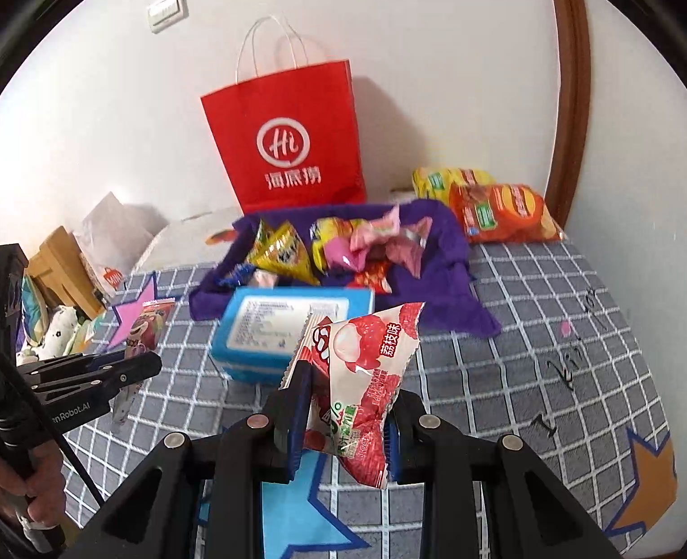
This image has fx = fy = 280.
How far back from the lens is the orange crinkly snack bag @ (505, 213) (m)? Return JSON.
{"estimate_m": 0.371}

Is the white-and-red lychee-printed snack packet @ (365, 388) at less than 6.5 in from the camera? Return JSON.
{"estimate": true}

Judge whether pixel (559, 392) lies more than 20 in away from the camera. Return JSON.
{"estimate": false}

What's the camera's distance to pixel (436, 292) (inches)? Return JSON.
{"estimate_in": 12.4}

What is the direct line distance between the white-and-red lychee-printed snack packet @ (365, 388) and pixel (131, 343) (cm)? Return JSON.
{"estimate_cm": 18.9}

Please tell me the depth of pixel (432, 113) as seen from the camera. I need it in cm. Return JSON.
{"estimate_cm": 45.2}

